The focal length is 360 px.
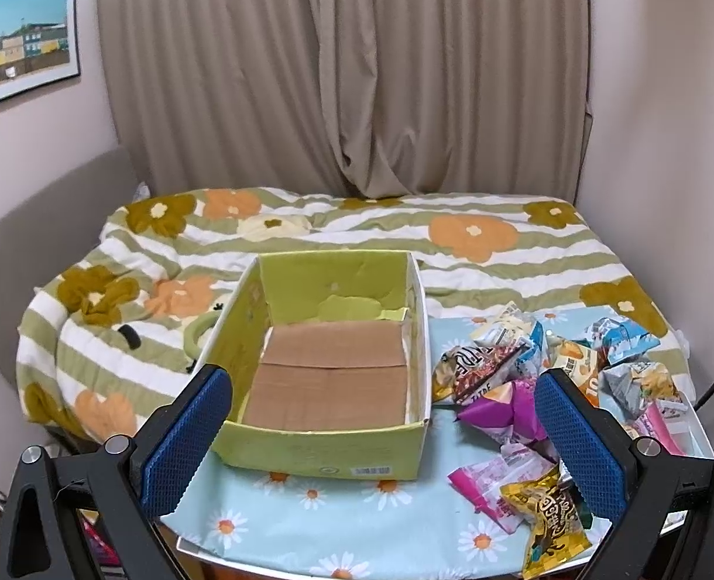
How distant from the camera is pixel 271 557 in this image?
0.308 meters

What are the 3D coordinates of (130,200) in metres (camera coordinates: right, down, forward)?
(-1.043, -0.389, 1.379)

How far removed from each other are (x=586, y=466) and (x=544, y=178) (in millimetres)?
1693

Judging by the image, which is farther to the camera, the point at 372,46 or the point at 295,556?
the point at 372,46

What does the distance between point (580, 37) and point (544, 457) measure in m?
1.494

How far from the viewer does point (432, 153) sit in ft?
4.675

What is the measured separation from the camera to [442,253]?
1125 mm

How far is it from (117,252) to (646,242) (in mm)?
1834

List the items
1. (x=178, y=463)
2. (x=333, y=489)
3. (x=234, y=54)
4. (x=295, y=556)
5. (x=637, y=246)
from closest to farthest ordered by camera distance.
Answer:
(x=178, y=463)
(x=295, y=556)
(x=333, y=489)
(x=637, y=246)
(x=234, y=54)

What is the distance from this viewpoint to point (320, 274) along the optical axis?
1.917 ft

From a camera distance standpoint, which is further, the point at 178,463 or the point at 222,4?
the point at 222,4

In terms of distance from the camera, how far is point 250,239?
1.214 metres

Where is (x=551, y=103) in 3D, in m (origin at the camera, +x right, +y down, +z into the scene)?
(0.815, -0.785, 1.218)

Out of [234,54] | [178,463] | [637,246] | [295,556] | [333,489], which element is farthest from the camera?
[234,54]

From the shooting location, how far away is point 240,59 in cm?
121.5

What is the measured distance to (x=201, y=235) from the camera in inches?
48.76

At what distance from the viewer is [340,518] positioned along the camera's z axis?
13.85 inches

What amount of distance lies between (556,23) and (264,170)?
141.5 cm

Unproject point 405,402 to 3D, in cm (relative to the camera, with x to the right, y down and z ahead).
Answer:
(6.4, 15.4, 47.0)

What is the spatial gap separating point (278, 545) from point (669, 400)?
530mm

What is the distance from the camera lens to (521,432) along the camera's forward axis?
0.363m

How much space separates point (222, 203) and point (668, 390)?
1488mm
